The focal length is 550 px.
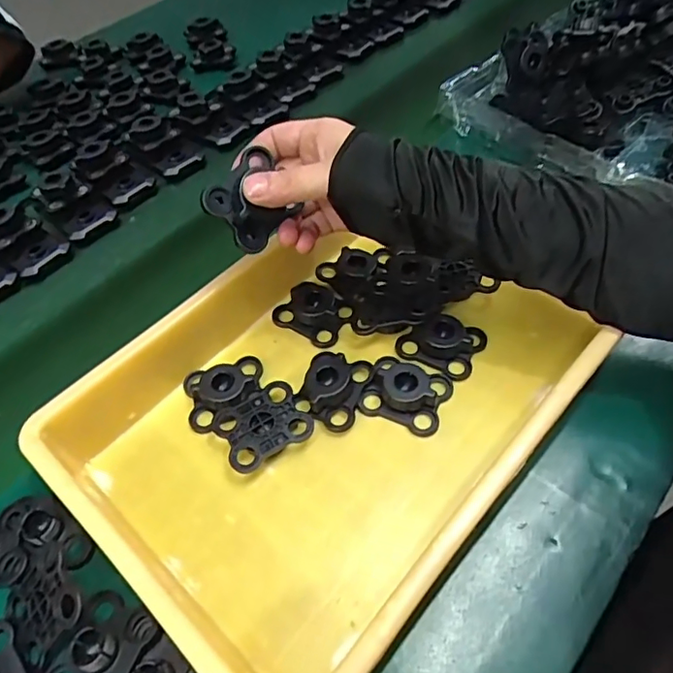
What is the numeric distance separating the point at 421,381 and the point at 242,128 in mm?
408

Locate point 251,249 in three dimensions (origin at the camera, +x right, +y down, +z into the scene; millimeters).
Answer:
(-55, -56, 356)

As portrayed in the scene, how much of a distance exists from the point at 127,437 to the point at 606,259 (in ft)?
1.116

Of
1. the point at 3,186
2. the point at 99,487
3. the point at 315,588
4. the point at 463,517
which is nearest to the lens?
the point at 463,517

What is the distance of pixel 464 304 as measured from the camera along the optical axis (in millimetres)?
451

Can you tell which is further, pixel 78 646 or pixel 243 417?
pixel 243 417

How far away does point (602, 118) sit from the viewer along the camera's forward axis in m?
0.561

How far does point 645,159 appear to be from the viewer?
55.4cm

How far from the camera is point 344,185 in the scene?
32.7cm

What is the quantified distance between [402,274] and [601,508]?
206 mm

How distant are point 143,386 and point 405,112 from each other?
494 mm

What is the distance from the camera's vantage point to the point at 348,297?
451 millimetres

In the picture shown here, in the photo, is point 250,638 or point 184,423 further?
point 184,423

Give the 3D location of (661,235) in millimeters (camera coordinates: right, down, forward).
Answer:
(191, -60, 326)

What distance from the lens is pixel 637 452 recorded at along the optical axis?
37.5cm

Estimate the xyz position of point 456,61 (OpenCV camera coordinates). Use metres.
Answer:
(0.188, -0.433, 0.861)

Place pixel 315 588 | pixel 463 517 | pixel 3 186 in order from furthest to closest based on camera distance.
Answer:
pixel 3 186 > pixel 315 588 > pixel 463 517

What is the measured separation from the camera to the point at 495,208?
0.327 metres

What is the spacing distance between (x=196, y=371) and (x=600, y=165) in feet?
1.398

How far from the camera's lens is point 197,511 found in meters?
0.366

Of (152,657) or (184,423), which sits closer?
(152,657)

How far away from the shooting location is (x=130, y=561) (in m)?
0.292

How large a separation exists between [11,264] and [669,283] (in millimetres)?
550
